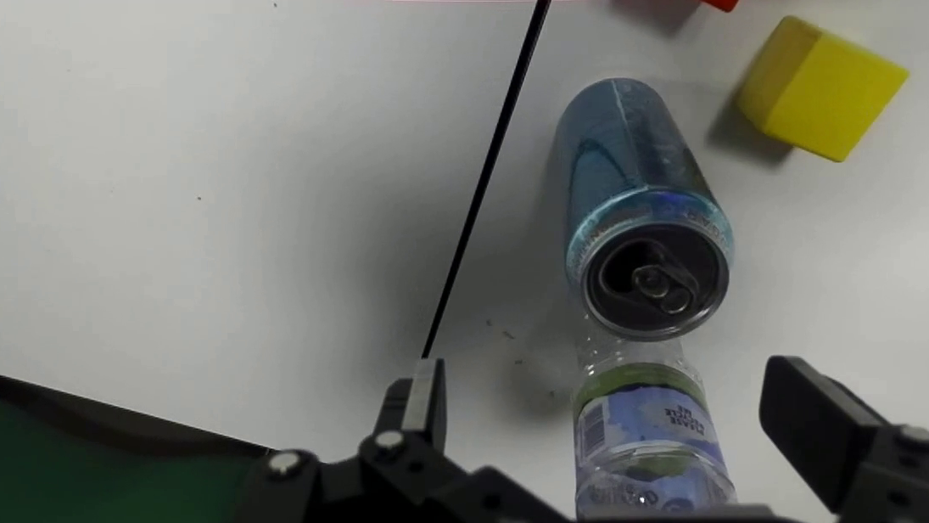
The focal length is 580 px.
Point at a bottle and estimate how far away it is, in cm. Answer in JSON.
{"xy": [649, 457], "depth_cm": 25.8}
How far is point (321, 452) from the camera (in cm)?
55.8
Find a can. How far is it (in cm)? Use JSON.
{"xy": [649, 239], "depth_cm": 21.1}
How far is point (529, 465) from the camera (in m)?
0.539
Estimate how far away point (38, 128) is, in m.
0.385
